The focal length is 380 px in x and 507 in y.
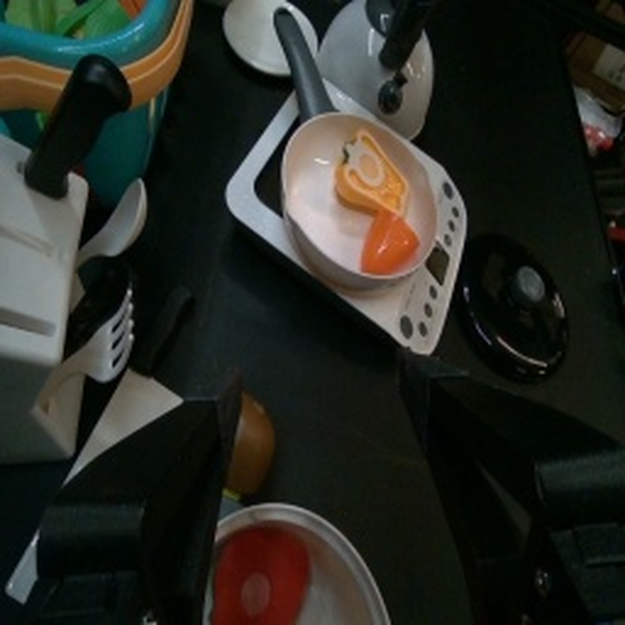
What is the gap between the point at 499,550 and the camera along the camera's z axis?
0.101m

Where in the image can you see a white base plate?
(435, 274)

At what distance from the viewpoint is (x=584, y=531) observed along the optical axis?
71 millimetres
